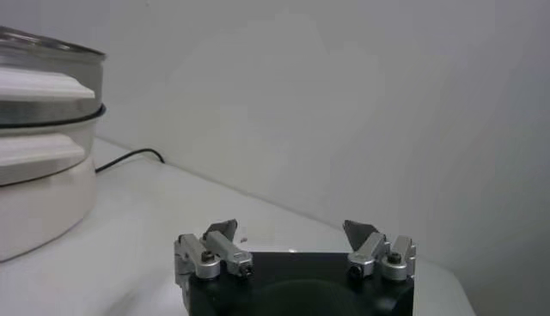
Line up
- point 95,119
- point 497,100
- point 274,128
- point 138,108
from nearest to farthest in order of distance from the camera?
point 95,119 → point 497,100 → point 274,128 → point 138,108

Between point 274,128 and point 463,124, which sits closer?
point 463,124

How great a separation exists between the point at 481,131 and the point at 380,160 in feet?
0.50

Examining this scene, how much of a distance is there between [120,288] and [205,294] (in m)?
0.22

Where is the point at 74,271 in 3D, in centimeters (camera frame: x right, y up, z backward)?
(-22.0, -12.1, -30.1)

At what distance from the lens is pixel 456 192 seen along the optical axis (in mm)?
451

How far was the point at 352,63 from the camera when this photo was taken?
18.50 inches

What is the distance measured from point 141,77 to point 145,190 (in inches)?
11.00

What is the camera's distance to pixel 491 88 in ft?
1.34

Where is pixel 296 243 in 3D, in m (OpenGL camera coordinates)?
(0.030, -0.136, -0.454)

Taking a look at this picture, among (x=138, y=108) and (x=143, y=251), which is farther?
(x=138, y=108)

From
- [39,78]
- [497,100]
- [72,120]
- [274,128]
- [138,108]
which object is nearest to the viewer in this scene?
[39,78]

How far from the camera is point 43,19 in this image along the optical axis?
0.70 m

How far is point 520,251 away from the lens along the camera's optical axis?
1.429ft

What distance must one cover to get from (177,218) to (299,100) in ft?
0.95

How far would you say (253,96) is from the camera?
0.54 metres

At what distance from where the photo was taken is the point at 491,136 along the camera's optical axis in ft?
1.38

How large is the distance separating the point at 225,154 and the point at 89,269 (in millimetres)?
324

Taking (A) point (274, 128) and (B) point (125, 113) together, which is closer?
(A) point (274, 128)

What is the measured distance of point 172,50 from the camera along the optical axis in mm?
591

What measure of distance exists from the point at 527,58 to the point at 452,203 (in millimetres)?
230

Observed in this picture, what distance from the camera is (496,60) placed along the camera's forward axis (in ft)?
1.31

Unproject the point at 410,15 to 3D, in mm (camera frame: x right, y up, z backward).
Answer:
(203, 220, -428)
